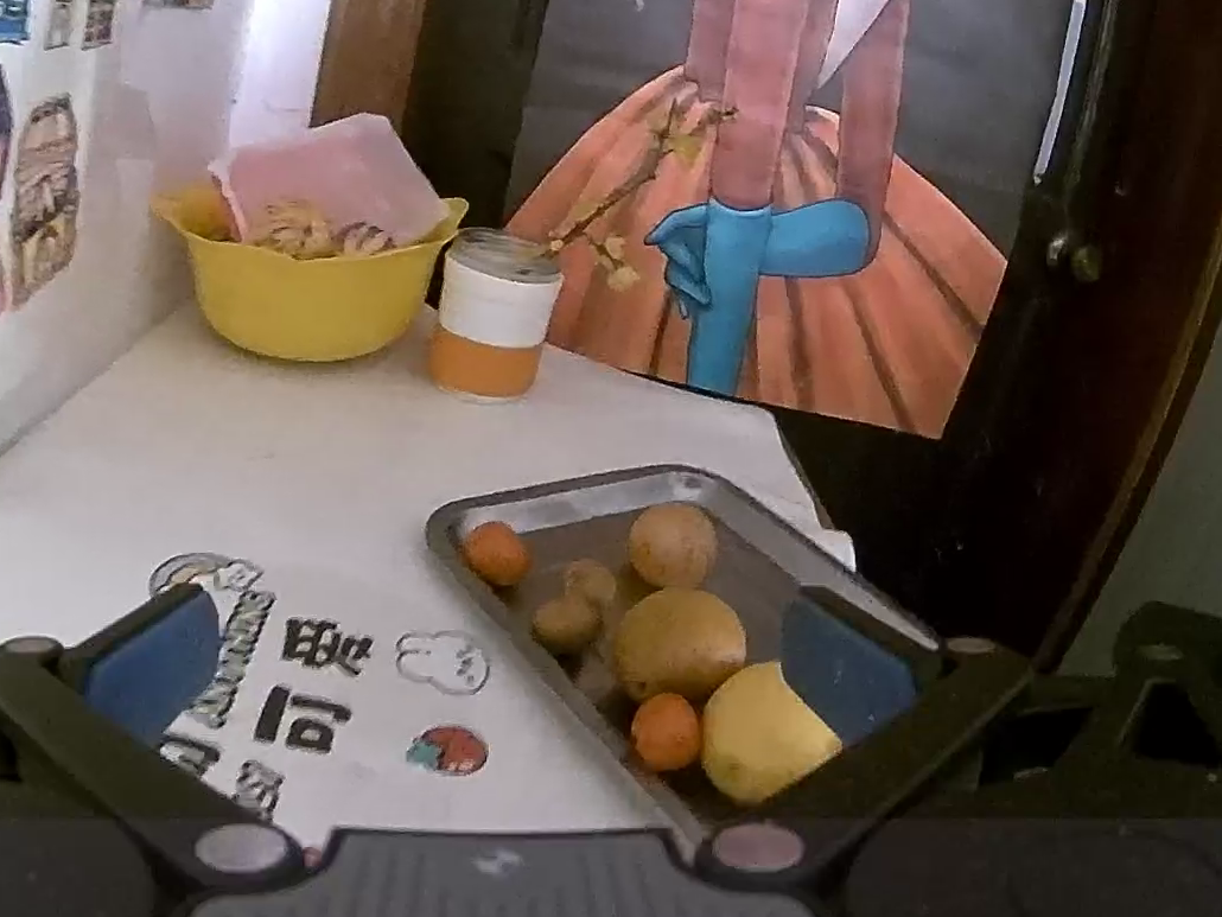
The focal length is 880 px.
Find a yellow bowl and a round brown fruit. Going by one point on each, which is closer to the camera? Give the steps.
Yellow bowl: at (285, 309), depth ≈ 55.9 cm
Round brown fruit: at (673, 539), depth ≈ 42.8 cm
Compare the depths: 42.8 < 55.9
Answer: round brown fruit
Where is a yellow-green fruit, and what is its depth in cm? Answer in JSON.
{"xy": [680, 641], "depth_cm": 33.1}
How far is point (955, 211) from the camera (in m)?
0.908
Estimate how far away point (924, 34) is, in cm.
83.8
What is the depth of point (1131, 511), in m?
0.769
